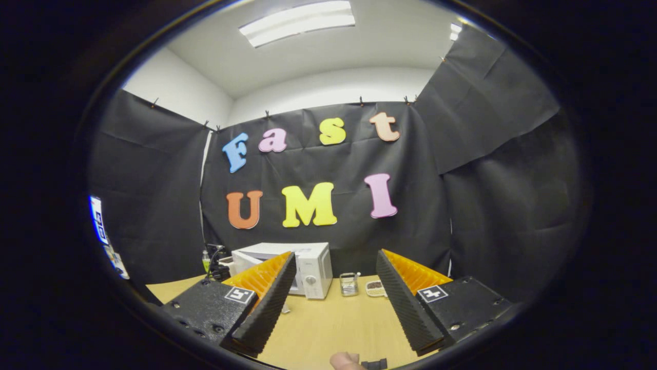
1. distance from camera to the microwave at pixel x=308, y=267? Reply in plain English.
From where the picture was taken, the microwave at pixel x=308, y=267 is about 21.6 inches away.
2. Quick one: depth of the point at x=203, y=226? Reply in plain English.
The distance between the lens and the point at x=203, y=226 is 39.6 inches.
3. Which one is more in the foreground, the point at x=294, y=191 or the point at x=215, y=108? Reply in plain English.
Between the point at x=294, y=191 and the point at x=215, y=108, the one more in the foreground is the point at x=294, y=191.
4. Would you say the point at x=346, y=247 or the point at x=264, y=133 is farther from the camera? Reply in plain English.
Comparing how far the point at x=346, y=247 and the point at x=264, y=133 are from the camera, the farther is the point at x=264, y=133.
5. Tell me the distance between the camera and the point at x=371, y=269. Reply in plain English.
In this image, the depth of the point at x=371, y=269 is roughly 34.2 inches.
